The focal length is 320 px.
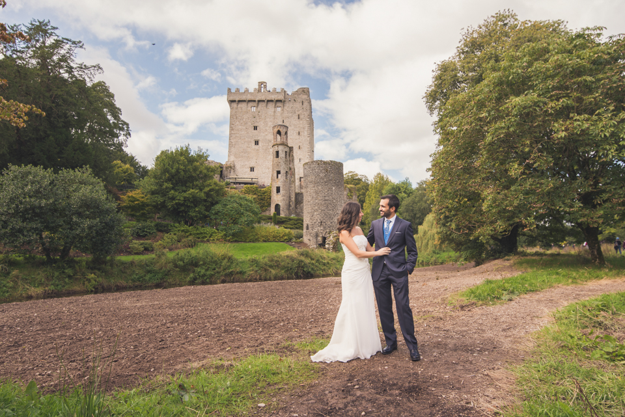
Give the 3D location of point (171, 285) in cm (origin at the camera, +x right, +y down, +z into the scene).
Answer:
(-670, 369, 1506)

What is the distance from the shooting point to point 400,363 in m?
3.50

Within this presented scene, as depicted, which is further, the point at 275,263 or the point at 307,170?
the point at 307,170

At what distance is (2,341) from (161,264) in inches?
391

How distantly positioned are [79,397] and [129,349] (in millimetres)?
3166

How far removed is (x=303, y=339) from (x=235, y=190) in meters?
32.5

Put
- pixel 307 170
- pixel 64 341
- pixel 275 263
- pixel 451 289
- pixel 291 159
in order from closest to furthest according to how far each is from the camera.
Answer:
pixel 64 341 < pixel 451 289 < pixel 275 263 < pixel 307 170 < pixel 291 159

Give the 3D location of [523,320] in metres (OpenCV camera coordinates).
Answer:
(3.29, 1.75, 4.95)

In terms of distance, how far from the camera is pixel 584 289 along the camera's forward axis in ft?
22.4

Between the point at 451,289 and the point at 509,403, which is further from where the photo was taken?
the point at 451,289

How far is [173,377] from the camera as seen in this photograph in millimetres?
3480

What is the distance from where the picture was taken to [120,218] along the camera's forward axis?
1548 cm

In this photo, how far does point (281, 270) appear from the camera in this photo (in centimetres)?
1681

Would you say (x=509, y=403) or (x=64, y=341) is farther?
(x=64, y=341)

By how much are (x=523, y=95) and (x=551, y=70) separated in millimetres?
885

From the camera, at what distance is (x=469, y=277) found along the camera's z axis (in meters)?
10.9

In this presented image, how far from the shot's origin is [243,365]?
3529 mm

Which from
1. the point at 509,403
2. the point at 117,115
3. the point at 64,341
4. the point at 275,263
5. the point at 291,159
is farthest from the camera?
the point at 291,159

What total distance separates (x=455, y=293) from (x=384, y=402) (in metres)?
5.58

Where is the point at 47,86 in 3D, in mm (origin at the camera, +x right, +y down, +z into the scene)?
(-17973, -8292, 21453)

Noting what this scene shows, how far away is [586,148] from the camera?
8.55 meters

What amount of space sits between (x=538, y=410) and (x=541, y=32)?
16.1 metres

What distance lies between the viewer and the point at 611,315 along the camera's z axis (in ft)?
13.5
